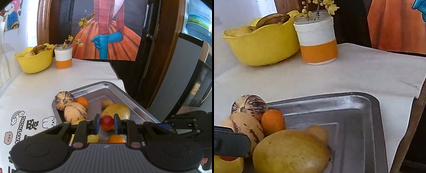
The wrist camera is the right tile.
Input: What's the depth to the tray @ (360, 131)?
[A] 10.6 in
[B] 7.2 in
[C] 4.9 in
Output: A
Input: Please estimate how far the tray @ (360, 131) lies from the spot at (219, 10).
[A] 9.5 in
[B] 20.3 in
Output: B
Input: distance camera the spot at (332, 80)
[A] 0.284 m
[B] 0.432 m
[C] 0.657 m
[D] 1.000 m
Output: B
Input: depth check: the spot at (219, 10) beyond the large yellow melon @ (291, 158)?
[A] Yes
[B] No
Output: A
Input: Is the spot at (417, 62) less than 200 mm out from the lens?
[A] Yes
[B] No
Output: B
